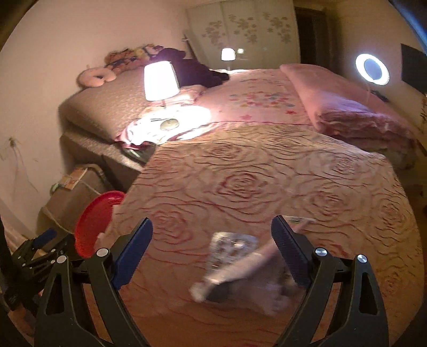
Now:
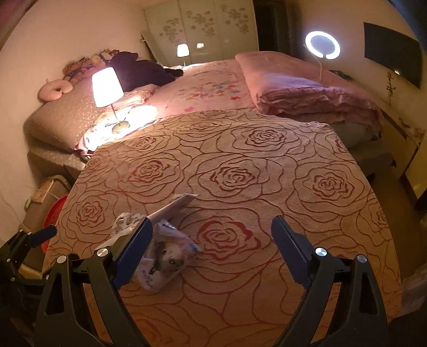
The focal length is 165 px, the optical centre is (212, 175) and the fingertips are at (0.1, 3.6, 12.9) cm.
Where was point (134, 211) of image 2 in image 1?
[236, 230]
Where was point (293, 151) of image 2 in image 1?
[367, 181]
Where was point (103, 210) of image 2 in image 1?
[188, 225]
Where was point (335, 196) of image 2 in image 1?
[394, 225]
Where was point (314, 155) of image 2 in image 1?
[380, 187]
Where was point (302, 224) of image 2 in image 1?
[376, 247]
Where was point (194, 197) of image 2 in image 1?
[312, 222]
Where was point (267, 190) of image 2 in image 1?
[354, 217]
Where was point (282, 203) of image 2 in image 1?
[364, 229]
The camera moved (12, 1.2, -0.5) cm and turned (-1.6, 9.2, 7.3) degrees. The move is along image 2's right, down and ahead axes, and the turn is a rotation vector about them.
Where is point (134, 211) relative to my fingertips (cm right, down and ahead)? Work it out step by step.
Same point in image 1: (236, 230)
Lens distortion: too large to triangulate
Depth ≈ 22.0 cm
Right of the camera ≈ -11.4 cm
Down from the camera ≈ 5.3 cm
Offset = (right, down, depth) − fingertips = (-11.4, 5.3, 22.0) − (0.1, 3.6, 12.9) = (-11.5, 1.7, 9.1) cm
Between the fingers? no
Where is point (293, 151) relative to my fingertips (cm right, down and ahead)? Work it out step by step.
Same point in image 1: (367, 181)
Lens distortion: too large to triangulate
Depth ≈ 26.2 cm
Right of the camera ≈ 14.3 cm
Down from the camera ≈ -4.3 cm
Offset = (right, down, depth) − fingertips = (14.3, -4.3, 26.2) − (0.1, 3.6, 12.9) = (14.2, -7.9, 13.3) cm
Between the fingers? no
